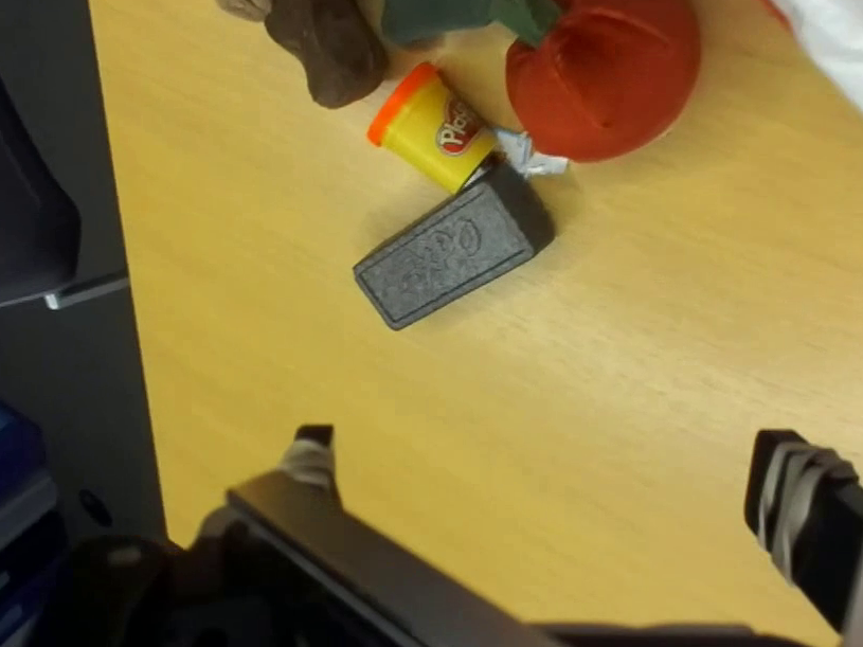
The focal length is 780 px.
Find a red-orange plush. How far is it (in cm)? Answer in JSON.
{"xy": [612, 70], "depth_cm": 30.6}
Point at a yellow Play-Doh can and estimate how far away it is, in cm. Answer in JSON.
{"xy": [439, 139], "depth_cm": 39.2}
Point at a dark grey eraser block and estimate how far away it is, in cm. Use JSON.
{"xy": [449, 262], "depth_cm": 44.2}
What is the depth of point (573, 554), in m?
0.56
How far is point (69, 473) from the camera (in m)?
3.42
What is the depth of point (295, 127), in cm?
49.3
